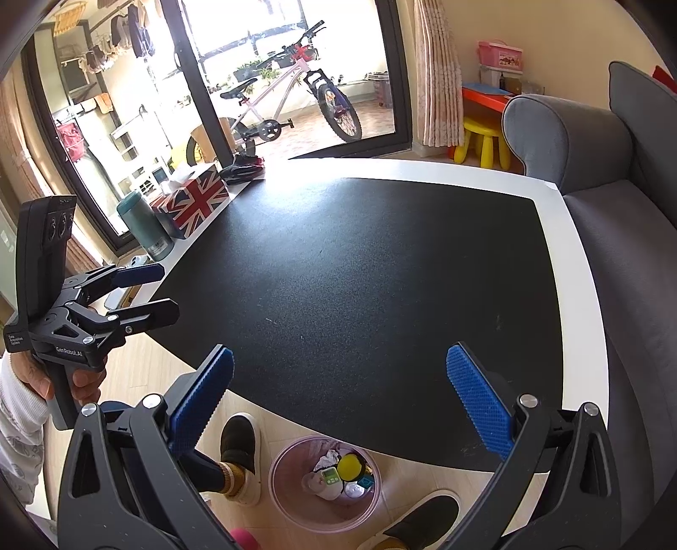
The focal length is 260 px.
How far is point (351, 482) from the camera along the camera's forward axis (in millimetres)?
476

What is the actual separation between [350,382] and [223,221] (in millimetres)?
426

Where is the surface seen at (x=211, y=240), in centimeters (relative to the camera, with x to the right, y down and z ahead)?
(-25.1, -6.6, 47.2)

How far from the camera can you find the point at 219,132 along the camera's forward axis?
1162mm

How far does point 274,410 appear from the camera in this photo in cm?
24.3

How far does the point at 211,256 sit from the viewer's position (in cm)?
43.8

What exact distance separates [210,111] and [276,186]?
993 millimetres

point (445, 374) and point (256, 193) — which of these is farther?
point (256, 193)

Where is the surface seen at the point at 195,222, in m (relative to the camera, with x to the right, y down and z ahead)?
(-0.320, -0.116, 0.516)

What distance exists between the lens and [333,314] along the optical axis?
31.0cm

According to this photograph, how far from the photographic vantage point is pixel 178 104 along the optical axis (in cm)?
208.0

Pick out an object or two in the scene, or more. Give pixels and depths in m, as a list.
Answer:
- white crumpled tissue (329, 457): 0.532 m
- green bottle (144, 231): 0.424 m

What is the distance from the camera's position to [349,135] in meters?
1.535

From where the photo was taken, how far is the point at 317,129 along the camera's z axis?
5.091ft

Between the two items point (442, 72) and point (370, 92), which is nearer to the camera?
point (442, 72)

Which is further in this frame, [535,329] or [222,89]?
[222,89]

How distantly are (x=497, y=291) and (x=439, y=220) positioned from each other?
151mm

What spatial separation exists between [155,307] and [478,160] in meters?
1.596
